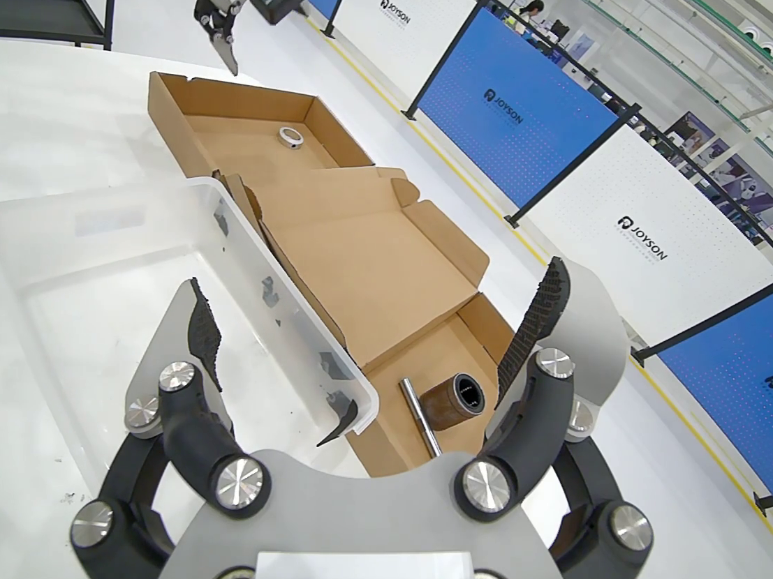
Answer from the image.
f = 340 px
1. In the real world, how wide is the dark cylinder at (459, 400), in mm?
approx. 48 mm
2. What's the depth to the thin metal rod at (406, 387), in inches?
approx. 17.0 in
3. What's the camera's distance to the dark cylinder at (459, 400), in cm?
approx. 38.3 cm
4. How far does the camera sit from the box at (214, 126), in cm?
approx. 57.4 cm
